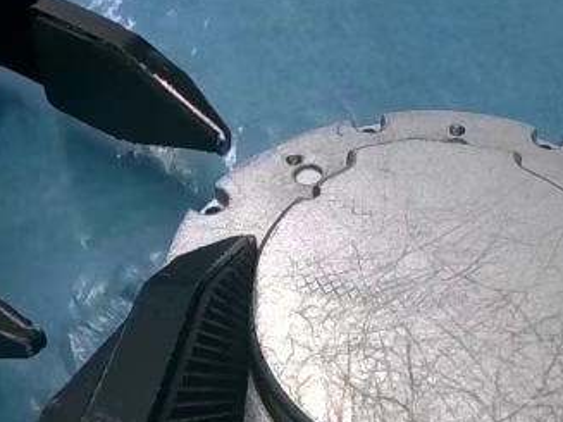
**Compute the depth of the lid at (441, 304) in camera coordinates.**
Somewhere near 9.5 centimetres.

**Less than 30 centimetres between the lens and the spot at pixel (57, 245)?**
Yep.

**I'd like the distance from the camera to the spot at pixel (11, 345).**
Approximately 11.2 centimetres.

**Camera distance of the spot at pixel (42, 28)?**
The depth is 15.7 centimetres.

